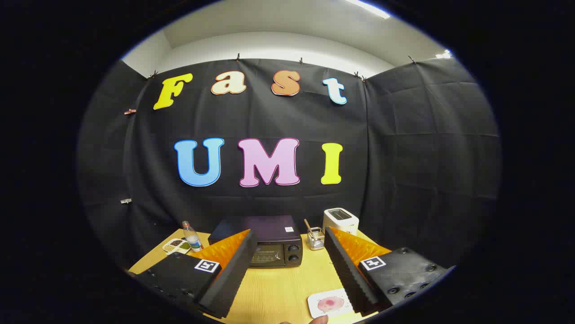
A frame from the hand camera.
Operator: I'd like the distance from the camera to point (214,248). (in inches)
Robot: 3.6 in, roughly.
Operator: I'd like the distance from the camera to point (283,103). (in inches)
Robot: 32.8 in, roughly.
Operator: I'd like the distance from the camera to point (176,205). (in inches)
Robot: 27.2 in, roughly.
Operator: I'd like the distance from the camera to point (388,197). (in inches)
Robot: 35.0 in, roughly.
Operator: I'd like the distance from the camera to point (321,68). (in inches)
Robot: 34.7 in, roughly.
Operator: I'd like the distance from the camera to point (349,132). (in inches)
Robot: 37.7 in, roughly.
